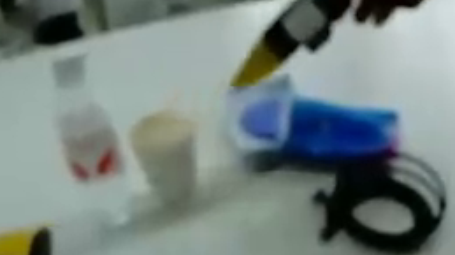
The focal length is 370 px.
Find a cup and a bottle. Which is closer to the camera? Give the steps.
Cup: at (164, 138), depth ~ 34.9 cm
Bottle: at (88, 139), depth ~ 29.7 cm
Depths: 29.7 < 34.9
Closer: bottle
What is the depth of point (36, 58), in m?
0.919
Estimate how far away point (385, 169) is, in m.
0.383
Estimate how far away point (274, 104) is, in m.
0.549
